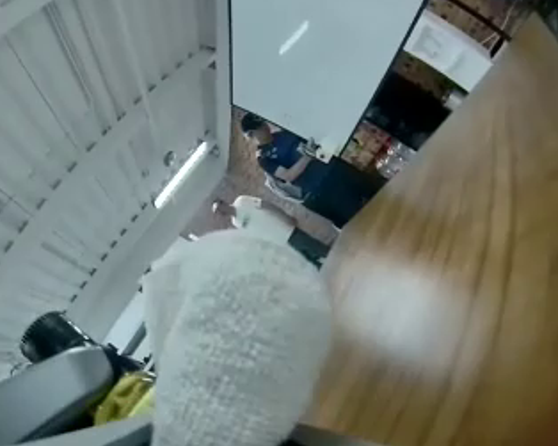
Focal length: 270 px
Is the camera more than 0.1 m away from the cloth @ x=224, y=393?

No

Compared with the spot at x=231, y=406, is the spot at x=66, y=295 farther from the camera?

Yes

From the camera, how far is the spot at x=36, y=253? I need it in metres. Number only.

2.02

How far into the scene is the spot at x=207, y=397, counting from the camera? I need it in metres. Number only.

0.07

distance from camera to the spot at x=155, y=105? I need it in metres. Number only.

2.78

